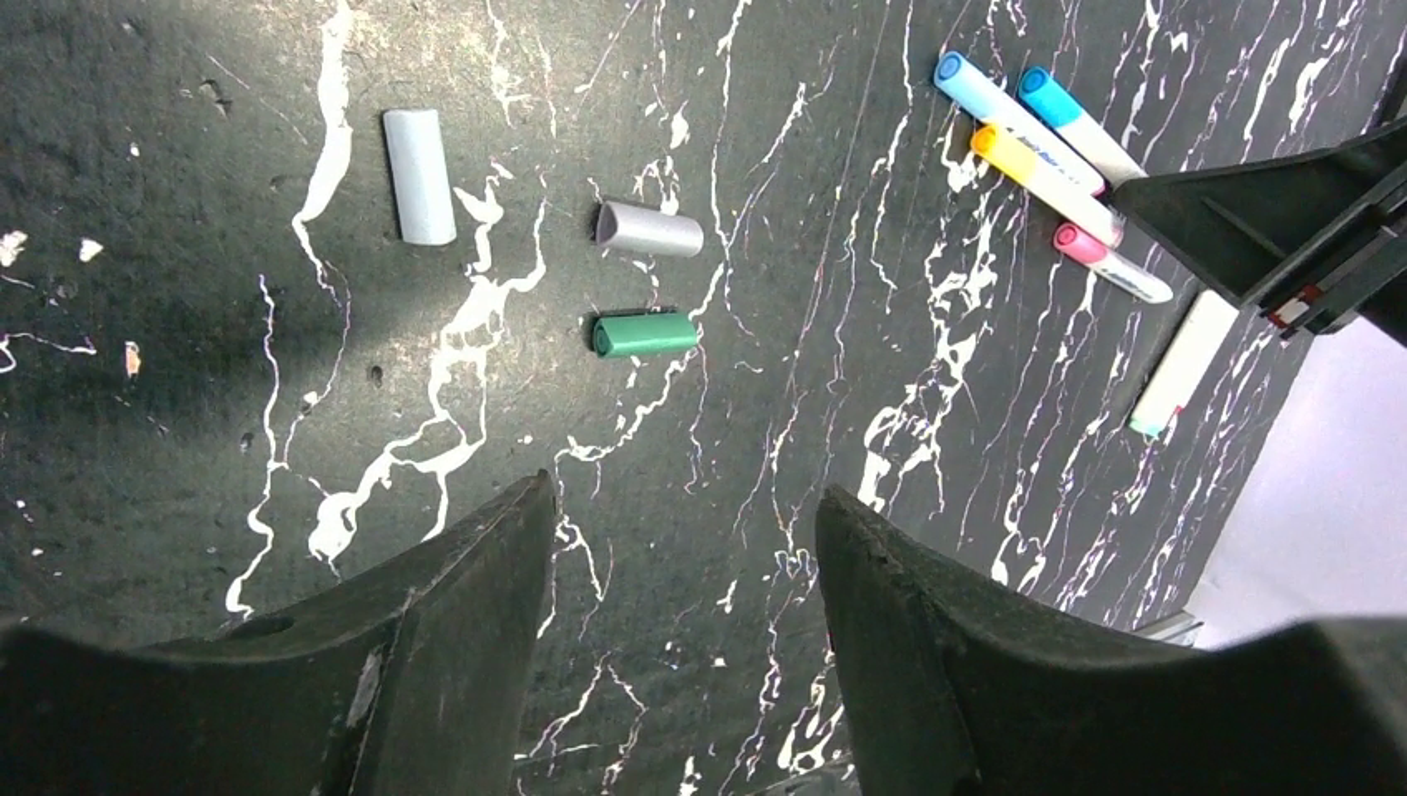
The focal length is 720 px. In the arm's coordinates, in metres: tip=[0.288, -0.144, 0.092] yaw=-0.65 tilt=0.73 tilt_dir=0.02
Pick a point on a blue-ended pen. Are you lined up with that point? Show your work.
Blue-ended pen: at (959, 78)
Where the gripper would land if it went straight down: (528, 371)
Offset right in the picture ≈ 0.162 m
Offset up in the picture ≈ 0.076 m
Picture right, in the arm's axes = (cos(yaw), sin(yaw)) = (cos(-0.65), sin(-0.65)) = (0.796, -0.605)
Picture up, in the arm's axes = (-sin(yaw), cos(yaw)) = (0.605, 0.796)
Move = offset right * picture right + offset up * picture up = 0.162 * (0.796, -0.605) + 0.076 * (0.605, 0.796) = (0.175, -0.038) m
New position = tip + move = (0.288, -0.144) + (0.175, -0.038) = (0.463, -0.182) m
Length of the move = sqrt(0.175^2 + (-0.038)^2) = 0.179 m
Lined up (within 0.02 m)? 0.179 >= 0.02, so no
